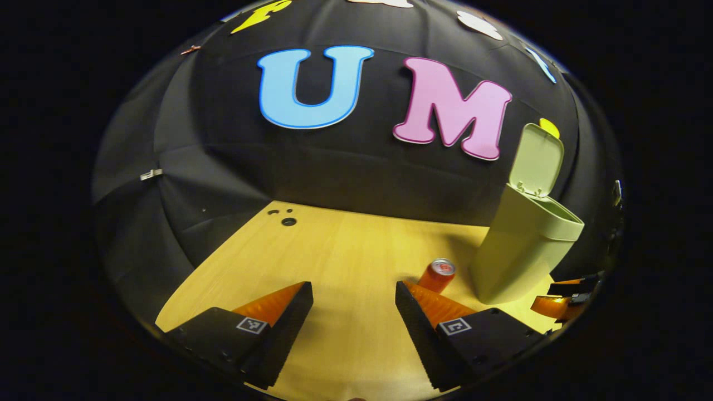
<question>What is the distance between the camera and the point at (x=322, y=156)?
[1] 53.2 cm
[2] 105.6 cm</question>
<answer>[1]</answer>
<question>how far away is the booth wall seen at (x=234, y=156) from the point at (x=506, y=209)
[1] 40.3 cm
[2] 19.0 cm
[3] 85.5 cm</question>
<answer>[3]</answer>
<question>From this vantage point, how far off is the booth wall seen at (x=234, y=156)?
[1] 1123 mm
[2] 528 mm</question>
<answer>[2]</answer>
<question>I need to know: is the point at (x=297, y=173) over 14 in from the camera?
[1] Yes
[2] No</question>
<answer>[1]</answer>
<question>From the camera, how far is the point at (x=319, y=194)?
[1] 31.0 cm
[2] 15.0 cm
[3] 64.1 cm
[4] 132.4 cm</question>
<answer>[3]</answer>
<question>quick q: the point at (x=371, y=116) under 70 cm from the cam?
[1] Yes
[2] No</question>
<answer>[1]</answer>
